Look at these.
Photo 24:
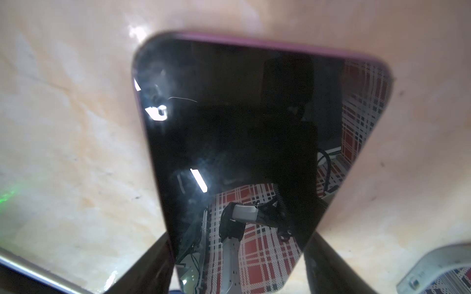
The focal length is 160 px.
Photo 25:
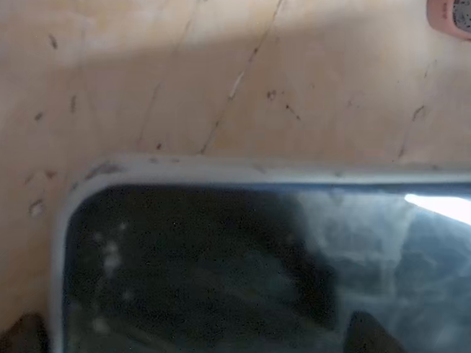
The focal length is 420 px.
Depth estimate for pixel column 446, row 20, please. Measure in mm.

That's 189 millimetres.

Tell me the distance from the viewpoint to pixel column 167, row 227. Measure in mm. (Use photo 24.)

That's 82 millimetres.

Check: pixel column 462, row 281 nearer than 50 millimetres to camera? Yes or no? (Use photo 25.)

no

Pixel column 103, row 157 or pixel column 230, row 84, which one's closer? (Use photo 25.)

Pixel column 103, row 157 is closer.

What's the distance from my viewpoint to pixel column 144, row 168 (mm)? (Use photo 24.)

69 millimetres from the camera.

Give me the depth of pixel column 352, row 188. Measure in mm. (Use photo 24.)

I'd estimate 76 millimetres.

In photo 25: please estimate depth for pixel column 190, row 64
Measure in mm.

107 millimetres or so.

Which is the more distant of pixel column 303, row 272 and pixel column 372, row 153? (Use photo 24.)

That would be pixel column 303, row 272.

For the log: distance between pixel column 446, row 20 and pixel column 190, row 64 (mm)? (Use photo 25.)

139 millimetres or so.

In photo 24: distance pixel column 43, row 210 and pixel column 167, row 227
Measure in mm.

Roughly 64 millimetres.

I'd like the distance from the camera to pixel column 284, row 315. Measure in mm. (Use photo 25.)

107 millimetres or so.

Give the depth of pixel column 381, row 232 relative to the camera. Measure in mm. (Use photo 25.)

The camera is 105 millimetres from pixel column 381, row 232.

